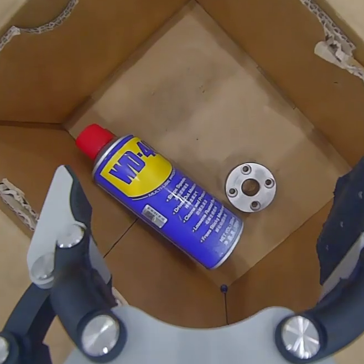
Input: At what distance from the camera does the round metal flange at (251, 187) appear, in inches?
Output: 11.9
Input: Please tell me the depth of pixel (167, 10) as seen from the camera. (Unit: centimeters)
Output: 26.9
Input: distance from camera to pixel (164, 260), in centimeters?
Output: 28.5
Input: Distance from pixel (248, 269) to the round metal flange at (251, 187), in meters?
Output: 0.107
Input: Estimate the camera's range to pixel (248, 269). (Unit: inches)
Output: 13.1
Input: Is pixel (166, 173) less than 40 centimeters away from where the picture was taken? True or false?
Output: true
